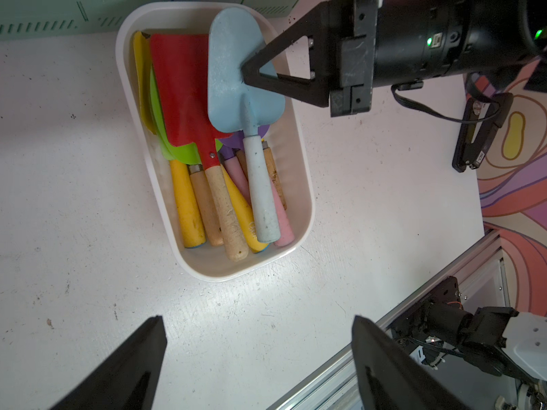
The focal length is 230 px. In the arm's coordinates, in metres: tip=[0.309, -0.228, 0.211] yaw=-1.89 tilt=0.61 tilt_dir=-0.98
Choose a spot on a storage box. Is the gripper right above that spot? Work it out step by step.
Storage box: pixel (178, 17)
Where the gripper would land: (194, 251)
Offset right in the picture: about -0.020 m
Offset up in the picture: about 0.206 m
Picture right, in the arm's axes = (cos(yaw), sin(yaw)) = (cos(-1.89), sin(-1.89)) = (-0.314, -0.949)
Picture up, in the arm's axes = (-sin(yaw), cos(yaw)) = (0.949, -0.314)
Move = offset right * picture right + offset up * picture up = -0.020 * (-0.314, -0.949) + 0.206 * (0.949, -0.314) = (0.202, -0.046) m
New position = tip + move = (0.309, -0.228) + (0.202, -0.046) = (0.511, -0.274) m
Distance to move = sqrt(0.202^2 + (-0.046)^2) = 0.207 m
Lined up (within 0.02 m)? 0.207 >= 0.02, so no
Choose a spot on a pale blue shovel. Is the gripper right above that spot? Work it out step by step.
Pale blue shovel: pixel (242, 107)
Where the gripper would land: (194, 251)
Offset right in the picture: about 0.036 m
Offset up in the picture: about 0.134 m
Picture right, in the arm's axes = (cos(yaw), sin(yaw)) = (cos(-1.89), sin(-1.89)) = (-0.314, -0.949)
Picture up, in the arm's axes = (-sin(yaw), cos(yaw)) = (0.949, -0.314)
Move = offset right * picture right + offset up * picture up = 0.036 * (-0.314, -0.949) + 0.134 * (0.949, -0.314) = (0.116, -0.076) m
New position = tip + move = (0.309, -0.228) + (0.116, -0.076) = (0.425, -0.304) m
Distance to move = sqrt(0.116^2 + (-0.076)^2) = 0.139 m
Lined up (within 0.02 m)? 0.139 >= 0.02, so no
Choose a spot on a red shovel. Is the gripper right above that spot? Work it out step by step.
Red shovel: pixel (178, 53)
Where the gripper would land: (194, 251)
Offset right in the picture: about -0.020 m
Offset up in the picture: about 0.178 m
Picture right, in the arm's axes = (cos(yaw), sin(yaw)) = (cos(-1.89), sin(-1.89)) = (-0.314, -0.949)
Picture up, in the arm's axes = (-sin(yaw), cos(yaw)) = (0.949, -0.314)
Move = offset right * picture right + offset up * picture up = -0.020 * (-0.314, -0.949) + 0.178 * (0.949, -0.314) = (0.175, -0.037) m
New position = tip + move = (0.309, -0.228) + (0.175, -0.037) = (0.484, -0.265) m
Distance to move = sqrt(0.175^2 + (-0.037)^2) = 0.179 m
Lined up (within 0.02 m)? 0.179 >= 0.02, so no
